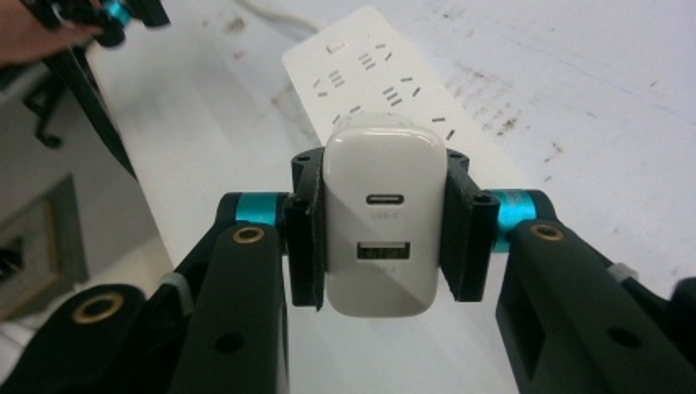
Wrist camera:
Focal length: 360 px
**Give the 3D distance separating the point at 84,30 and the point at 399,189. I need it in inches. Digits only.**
11.1

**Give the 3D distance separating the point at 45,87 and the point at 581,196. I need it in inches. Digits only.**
104.2

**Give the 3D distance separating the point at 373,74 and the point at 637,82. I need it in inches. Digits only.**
6.4

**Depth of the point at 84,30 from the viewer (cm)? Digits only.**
25.5

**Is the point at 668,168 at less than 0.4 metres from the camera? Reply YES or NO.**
YES

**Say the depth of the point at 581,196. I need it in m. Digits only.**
0.196

